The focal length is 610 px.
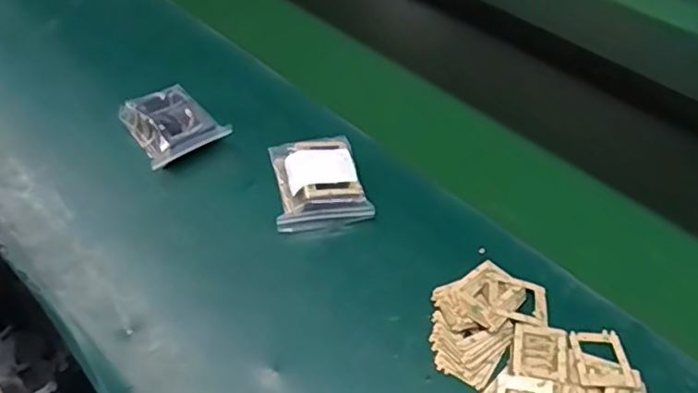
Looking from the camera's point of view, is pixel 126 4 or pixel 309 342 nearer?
pixel 309 342

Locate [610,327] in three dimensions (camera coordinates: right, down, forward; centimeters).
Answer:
(21.6, 10.8, 50.6)

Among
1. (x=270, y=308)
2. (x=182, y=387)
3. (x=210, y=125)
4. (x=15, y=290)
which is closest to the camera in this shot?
(x=182, y=387)

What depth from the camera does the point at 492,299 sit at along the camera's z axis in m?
0.51

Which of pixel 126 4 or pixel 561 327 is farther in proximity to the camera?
pixel 126 4

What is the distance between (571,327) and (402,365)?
145mm

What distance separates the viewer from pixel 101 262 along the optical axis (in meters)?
0.55

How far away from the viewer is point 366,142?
64.2cm

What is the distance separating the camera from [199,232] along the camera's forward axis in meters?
0.57

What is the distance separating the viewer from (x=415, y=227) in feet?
1.87

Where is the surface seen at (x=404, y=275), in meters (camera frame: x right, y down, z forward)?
(0.049, 0.069, 0.535)

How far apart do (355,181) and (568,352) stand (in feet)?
0.78

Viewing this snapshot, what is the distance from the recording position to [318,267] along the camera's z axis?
0.55 m

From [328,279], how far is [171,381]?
6.03 inches

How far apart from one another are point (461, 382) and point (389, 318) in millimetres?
77

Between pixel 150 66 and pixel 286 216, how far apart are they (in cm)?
35.0

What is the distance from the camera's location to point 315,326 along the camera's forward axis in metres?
0.50

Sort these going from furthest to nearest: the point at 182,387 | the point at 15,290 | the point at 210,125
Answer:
the point at 15,290 > the point at 210,125 > the point at 182,387

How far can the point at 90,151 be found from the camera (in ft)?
2.12

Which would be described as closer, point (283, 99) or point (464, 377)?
point (464, 377)

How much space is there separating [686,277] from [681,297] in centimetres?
2.5

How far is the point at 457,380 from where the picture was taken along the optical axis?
471 millimetres

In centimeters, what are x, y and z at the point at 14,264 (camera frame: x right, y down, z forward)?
(-29.7, 6.0, 54.5)
